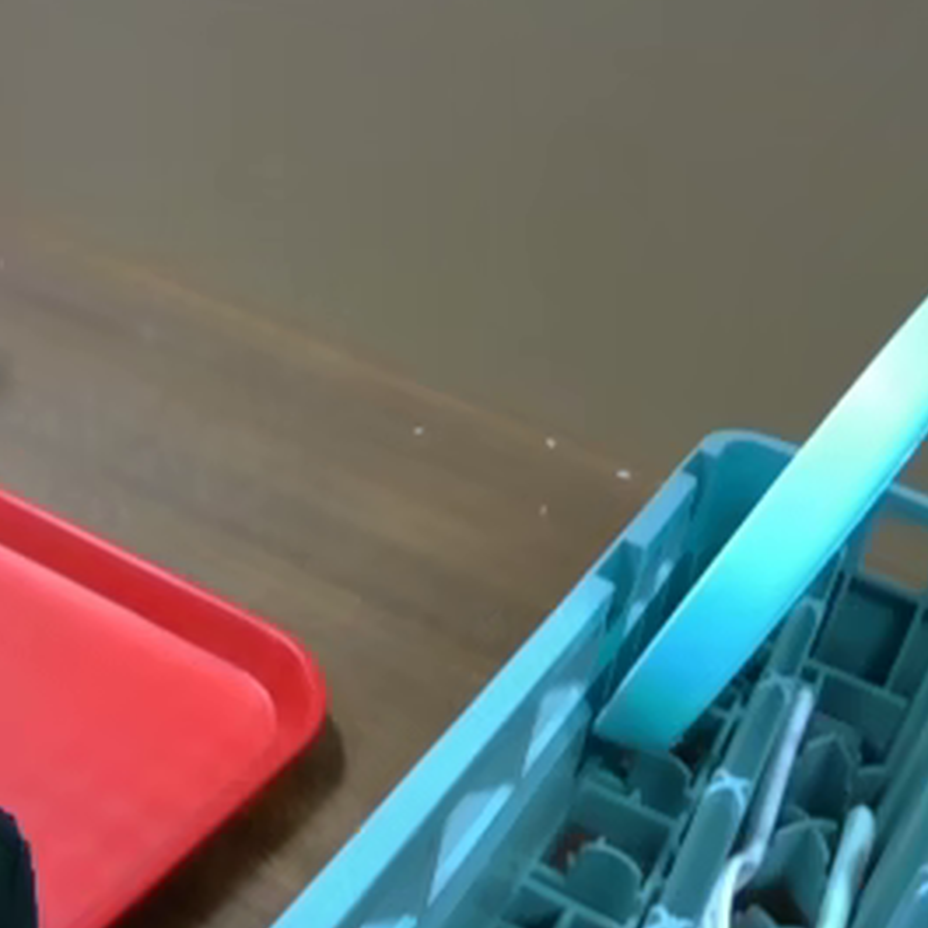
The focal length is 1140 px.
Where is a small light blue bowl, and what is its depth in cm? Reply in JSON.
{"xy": [877, 425], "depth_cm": 30.1}
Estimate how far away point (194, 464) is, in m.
0.539
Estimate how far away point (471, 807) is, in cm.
26.5
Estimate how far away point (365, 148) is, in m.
0.668
